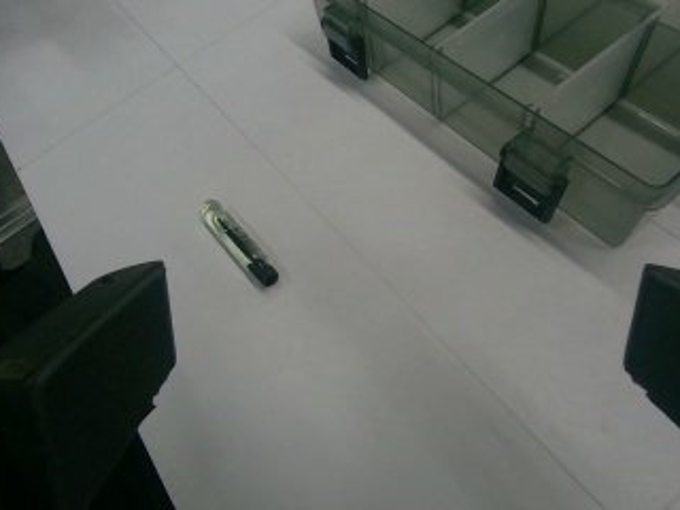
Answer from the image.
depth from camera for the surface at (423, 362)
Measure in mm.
167 millimeters
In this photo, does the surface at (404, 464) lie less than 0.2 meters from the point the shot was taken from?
yes
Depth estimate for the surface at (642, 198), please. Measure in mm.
140 millimeters
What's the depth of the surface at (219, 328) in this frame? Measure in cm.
19.0 centimeters
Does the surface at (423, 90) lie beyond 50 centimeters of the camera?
no
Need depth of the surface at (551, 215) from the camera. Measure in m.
0.173 meters
